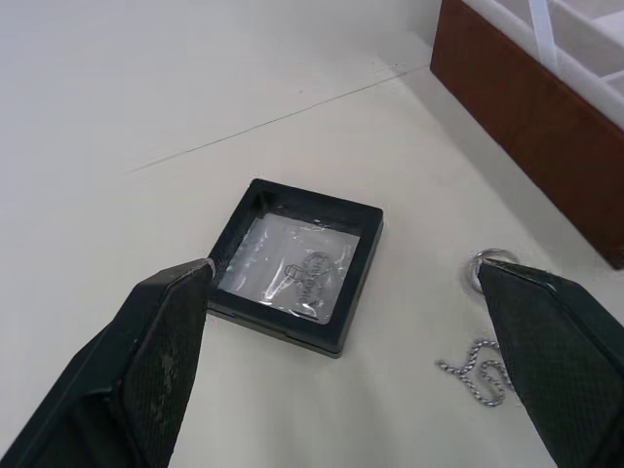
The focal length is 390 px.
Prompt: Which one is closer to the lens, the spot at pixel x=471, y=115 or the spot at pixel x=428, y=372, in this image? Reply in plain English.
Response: Of the spot at pixel x=471, y=115 and the spot at pixel x=428, y=372, the lower depth value goes to the spot at pixel x=428, y=372.

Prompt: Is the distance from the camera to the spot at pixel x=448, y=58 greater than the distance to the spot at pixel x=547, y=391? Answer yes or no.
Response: Yes

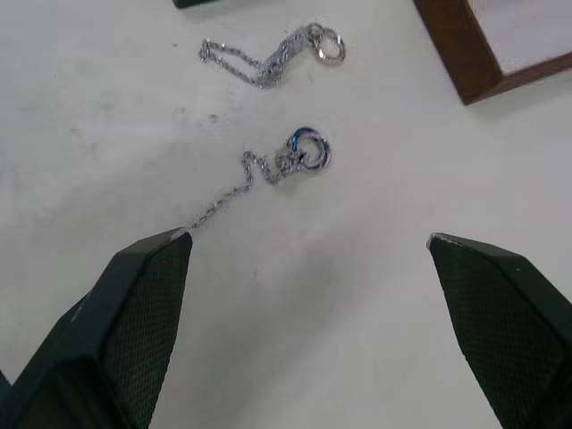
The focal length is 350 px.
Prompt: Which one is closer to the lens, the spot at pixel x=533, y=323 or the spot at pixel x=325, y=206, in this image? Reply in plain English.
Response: Of the spot at pixel x=533, y=323 and the spot at pixel x=325, y=206, the lower depth value goes to the spot at pixel x=533, y=323.

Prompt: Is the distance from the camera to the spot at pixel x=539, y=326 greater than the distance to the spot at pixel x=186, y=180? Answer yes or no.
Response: No

